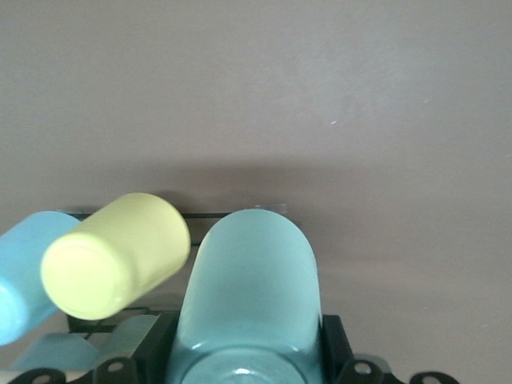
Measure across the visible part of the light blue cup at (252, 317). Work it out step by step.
Real size ~ 5.7 cm
Endpoints: (180, 317), (320, 317)
Size in the image = 320 - 180 = 140 px
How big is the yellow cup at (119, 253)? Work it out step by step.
Real size ~ 10.1 cm
Endpoints: (52, 299), (178, 213)
Size in the image = sqrt((178 - 52)**2 + (299 - 213)**2) = 153 px
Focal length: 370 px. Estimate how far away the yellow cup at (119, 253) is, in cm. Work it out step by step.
Distance from the camera = focal length * real size / size in the image = 370 * 10.1 / 153 = 24.4 cm
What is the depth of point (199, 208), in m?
0.371
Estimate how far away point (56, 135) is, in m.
0.360
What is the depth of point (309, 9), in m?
0.330
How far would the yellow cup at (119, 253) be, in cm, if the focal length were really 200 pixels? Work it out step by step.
Distance from the camera = focal length * real size / size in the image = 200 * 10.1 / 153 = 13.2 cm
